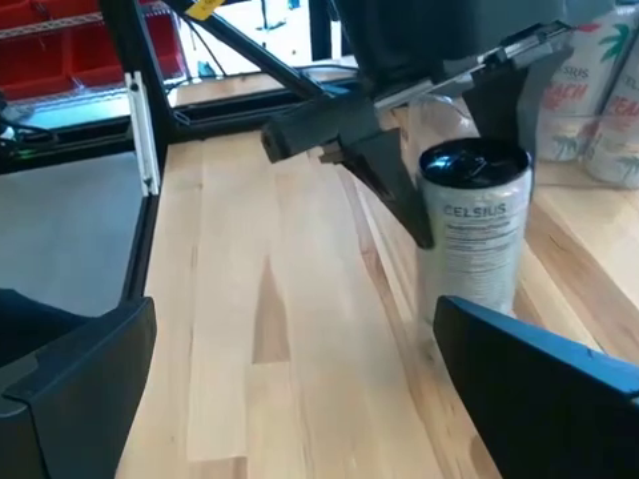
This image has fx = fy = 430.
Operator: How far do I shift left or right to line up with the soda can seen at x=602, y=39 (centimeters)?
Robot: 27.9 cm right
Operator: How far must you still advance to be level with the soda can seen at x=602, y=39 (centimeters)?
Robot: 30.4 cm
